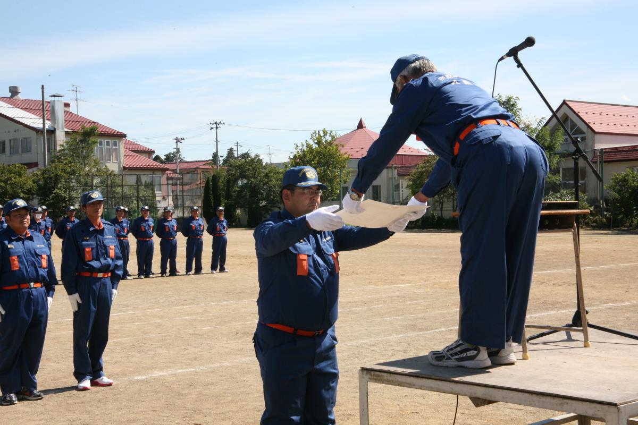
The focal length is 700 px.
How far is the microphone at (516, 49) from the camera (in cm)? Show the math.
Edges: (499, 61), (534, 37)
Actual size across the view: about 34.0 cm
Size in pixels = sqrt((534 - 499)^2 + (61 - 37)^2) = 42 px
Depth = focal length * actual size / size in pixels = 700 * 34.0 / 42 = 566.7 cm
